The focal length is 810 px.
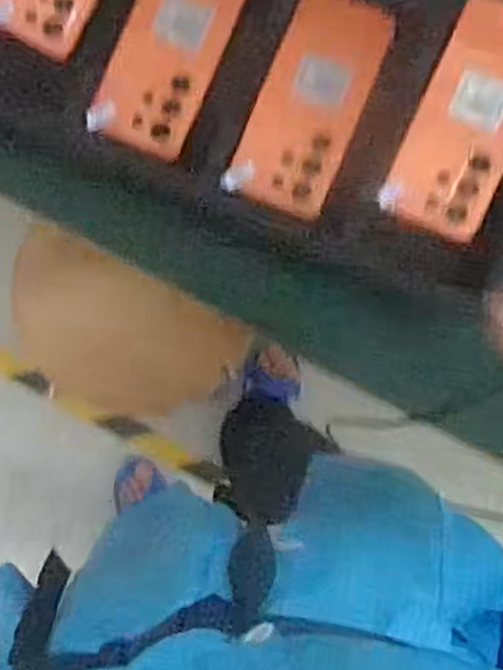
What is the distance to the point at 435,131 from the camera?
610 millimetres

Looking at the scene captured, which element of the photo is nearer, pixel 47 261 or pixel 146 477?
pixel 47 261

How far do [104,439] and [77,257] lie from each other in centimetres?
47.4

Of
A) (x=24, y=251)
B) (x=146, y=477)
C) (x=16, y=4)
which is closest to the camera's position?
(x=16, y=4)

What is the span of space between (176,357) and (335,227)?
1.724 ft

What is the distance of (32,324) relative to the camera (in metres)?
1.022

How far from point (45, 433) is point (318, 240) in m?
0.898

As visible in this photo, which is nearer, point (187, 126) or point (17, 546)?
point (187, 126)

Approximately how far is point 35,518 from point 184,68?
985 millimetres

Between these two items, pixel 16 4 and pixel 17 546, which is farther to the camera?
pixel 17 546

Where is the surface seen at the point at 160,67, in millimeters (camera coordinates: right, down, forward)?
(-70, -205, 605)

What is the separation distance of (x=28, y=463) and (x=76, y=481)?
91 mm

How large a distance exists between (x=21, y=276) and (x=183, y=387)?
276 millimetres

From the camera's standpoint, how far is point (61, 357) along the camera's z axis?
106.1cm

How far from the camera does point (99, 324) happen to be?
41.56 inches

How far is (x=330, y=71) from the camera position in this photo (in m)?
0.611

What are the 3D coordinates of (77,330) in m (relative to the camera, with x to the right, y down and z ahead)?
(-0.230, -0.006, 1.051)

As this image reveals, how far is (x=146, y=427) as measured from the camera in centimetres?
140.6

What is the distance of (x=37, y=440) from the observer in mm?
1383

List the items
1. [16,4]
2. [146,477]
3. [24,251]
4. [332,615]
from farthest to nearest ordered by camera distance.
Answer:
[146,477] > [24,251] > [16,4] > [332,615]

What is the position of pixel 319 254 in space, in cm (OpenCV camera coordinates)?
(5.1, -6.2, 62.1)

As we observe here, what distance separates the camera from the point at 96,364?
3.554ft

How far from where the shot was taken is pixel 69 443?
138.2 centimetres
